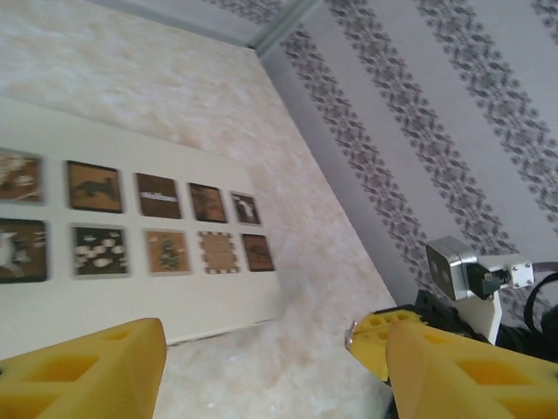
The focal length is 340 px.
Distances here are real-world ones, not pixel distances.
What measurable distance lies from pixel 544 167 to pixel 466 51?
249 millimetres

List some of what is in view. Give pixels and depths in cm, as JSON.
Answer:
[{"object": "box", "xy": [174, 296], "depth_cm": 25.4}]

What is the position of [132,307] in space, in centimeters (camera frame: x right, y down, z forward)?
(-9.4, 6.3, 22.7)

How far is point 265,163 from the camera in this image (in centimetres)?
59.2

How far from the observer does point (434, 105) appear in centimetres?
66.4

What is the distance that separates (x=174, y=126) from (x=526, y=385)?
0.467 metres

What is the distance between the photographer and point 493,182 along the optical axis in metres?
0.640

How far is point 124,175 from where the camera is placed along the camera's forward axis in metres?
0.267

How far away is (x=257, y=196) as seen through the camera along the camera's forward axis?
53.1 cm

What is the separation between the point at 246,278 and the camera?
0.315 meters

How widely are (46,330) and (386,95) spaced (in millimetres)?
702

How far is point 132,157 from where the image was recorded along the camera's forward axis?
0.281 m

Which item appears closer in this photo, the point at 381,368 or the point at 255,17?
the point at 381,368

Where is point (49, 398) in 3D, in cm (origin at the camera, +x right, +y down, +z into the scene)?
(-3.8, 3.2, 5.8)

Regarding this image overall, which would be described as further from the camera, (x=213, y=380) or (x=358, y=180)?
(x=358, y=180)

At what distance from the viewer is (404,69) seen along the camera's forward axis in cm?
67.9

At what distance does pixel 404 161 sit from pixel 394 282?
0.891 feet

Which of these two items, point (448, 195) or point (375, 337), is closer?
point (375, 337)
